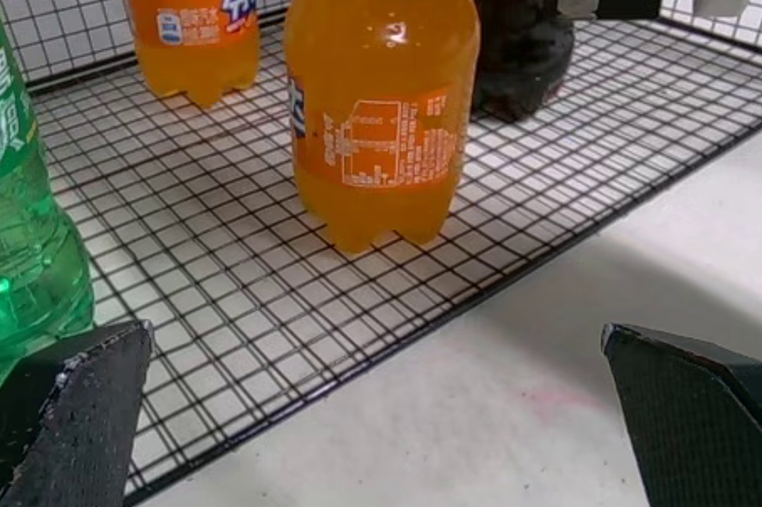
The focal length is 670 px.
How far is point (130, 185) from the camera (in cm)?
28.6
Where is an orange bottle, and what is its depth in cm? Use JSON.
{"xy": [381, 62], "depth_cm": 19.4}
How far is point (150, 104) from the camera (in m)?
0.339
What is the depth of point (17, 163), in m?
0.168
